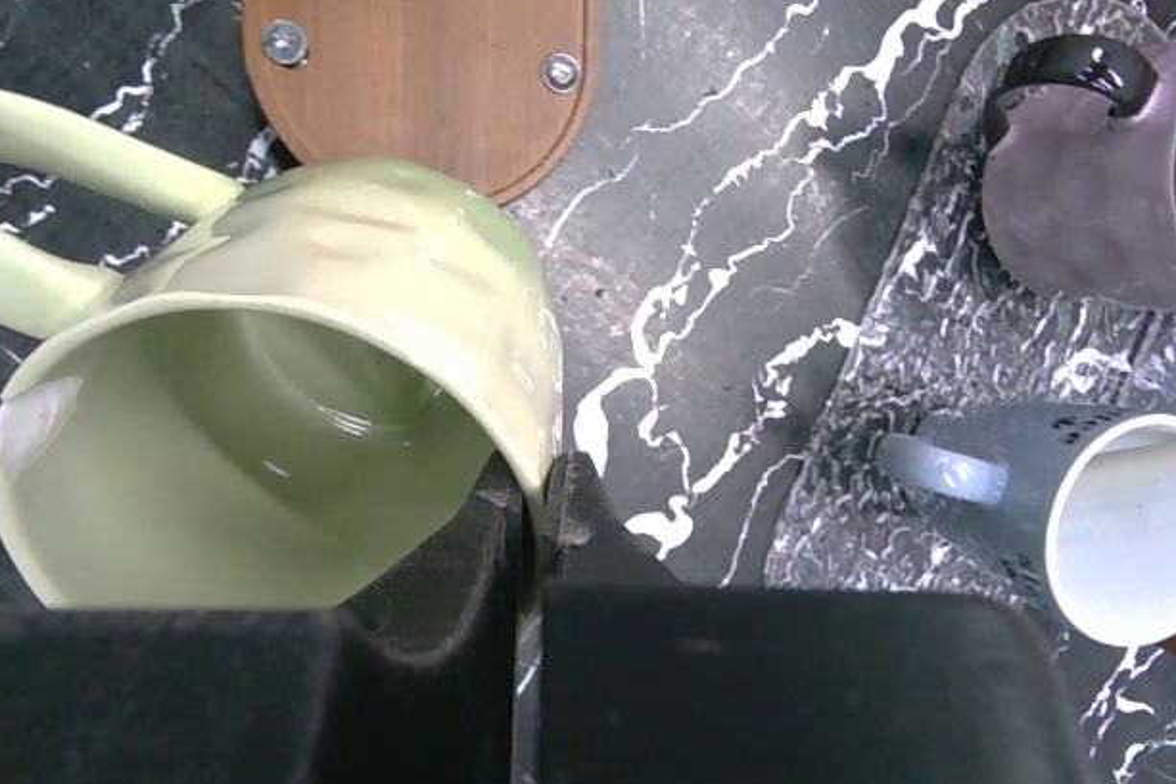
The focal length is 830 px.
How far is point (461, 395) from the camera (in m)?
0.112
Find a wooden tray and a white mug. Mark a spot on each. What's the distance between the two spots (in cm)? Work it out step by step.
Wooden tray: at (432, 18), depth: about 23.7 cm
White mug: at (1117, 556), depth: about 24.5 cm
Gap in the image plane: about 25.5 cm
Depth gap = 24.5 - 23.7 = 0.8 cm
Total distance = sqrt(gap in the image plane^2 + depth gap^2) = sqrt(25.5^2 + 0.8^2) = 25.5 cm
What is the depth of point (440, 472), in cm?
18.2
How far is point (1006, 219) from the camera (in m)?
0.296
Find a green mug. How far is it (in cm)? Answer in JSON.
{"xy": [269, 393], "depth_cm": 17.9}
